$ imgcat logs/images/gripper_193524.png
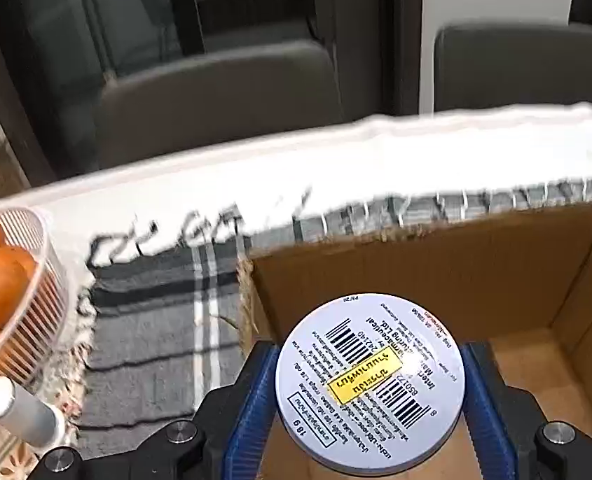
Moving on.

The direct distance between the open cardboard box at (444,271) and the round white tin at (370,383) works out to 160 mm.
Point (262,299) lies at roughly 244 mm from the camera.
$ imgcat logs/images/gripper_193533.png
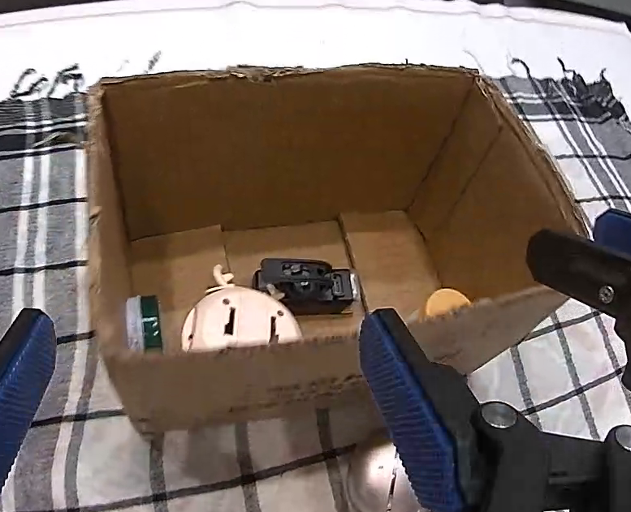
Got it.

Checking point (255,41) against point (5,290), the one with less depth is point (5,290).
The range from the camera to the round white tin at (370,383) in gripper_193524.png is 101 mm.
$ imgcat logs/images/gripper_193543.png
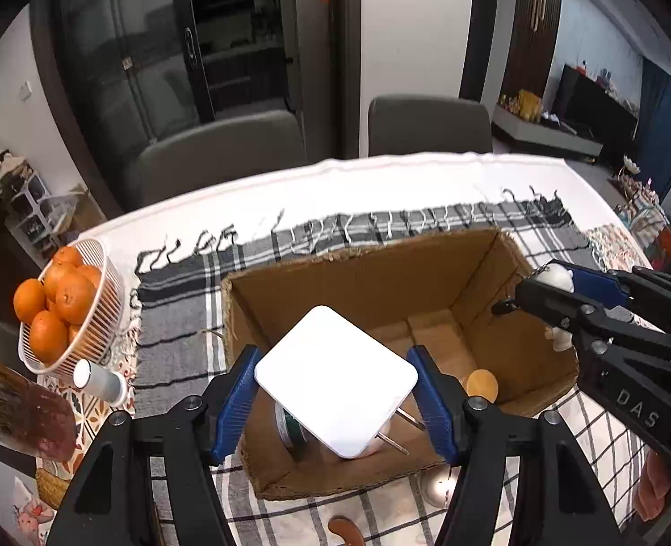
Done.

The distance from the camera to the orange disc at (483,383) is 224 mm.
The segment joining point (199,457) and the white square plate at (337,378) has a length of 57 mm.
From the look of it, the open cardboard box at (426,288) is 262 mm from the camera.
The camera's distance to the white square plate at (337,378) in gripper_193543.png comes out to 95 mm.
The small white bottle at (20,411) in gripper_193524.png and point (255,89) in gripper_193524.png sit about 486 mm from each other.
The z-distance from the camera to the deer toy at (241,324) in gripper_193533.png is 275 mm.
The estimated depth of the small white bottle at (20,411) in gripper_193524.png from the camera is 281 mm.
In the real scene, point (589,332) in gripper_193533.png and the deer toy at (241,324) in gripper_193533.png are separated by 304 mm, point to point.
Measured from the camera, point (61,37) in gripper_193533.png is 463 mm away.
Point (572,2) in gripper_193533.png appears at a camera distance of 2214 mm.
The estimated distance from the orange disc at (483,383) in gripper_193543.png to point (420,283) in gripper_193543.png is 119 mm.
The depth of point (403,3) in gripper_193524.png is 1192 mm.
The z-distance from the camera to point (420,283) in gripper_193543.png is 249 mm.
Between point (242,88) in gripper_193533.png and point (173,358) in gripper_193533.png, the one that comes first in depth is point (173,358) in gripper_193533.png.
